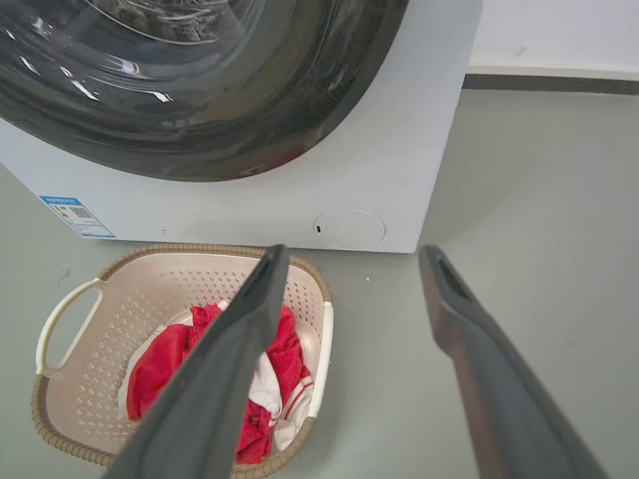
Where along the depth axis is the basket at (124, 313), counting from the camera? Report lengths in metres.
0.473 metres
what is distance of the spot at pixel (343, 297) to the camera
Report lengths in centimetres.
55.7 centimetres
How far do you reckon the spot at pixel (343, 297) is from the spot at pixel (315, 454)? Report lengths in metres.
0.228 metres
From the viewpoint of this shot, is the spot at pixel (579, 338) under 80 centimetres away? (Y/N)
Y
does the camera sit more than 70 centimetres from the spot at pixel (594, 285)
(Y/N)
N
